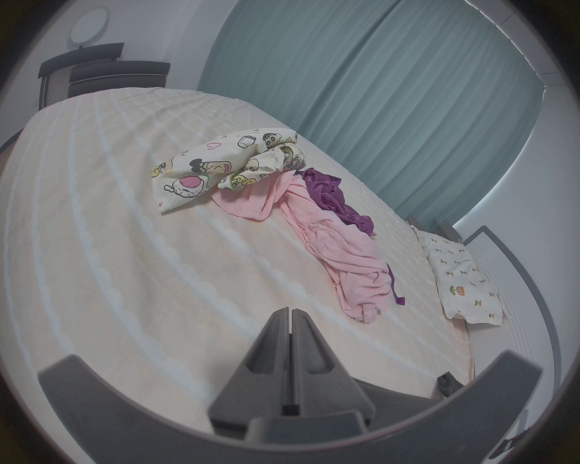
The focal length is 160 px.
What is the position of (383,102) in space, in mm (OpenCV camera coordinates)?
(721, -1001, 873)

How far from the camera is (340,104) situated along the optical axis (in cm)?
101.7

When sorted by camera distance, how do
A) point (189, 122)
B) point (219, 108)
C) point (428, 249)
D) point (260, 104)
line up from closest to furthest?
point (189, 122)
point (219, 108)
point (428, 249)
point (260, 104)

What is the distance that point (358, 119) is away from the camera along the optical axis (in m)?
1.026

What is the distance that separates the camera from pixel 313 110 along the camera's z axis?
3.670ft

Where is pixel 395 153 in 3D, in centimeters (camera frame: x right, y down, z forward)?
(84.7, -63.3, 102.6)

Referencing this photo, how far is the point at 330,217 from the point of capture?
0.854ft

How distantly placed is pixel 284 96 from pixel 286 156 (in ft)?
4.444

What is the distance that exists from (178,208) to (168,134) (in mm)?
251

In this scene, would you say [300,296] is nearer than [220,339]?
No

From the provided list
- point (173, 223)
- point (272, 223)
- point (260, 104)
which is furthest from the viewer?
point (260, 104)

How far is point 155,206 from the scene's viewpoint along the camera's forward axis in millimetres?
169

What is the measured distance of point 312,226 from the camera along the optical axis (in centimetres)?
27.1

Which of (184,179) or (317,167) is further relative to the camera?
(317,167)

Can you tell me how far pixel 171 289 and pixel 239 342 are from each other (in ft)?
0.280

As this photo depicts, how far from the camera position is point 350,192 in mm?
628

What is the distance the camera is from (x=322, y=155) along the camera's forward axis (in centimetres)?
88.1

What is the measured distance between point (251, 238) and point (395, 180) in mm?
1381

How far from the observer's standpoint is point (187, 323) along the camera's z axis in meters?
0.117

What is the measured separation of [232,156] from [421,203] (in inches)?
60.89

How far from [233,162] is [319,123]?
51.25 inches

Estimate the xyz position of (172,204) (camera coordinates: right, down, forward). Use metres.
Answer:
(-0.152, -0.036, 0.175)

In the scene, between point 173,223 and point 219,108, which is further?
point 219,108
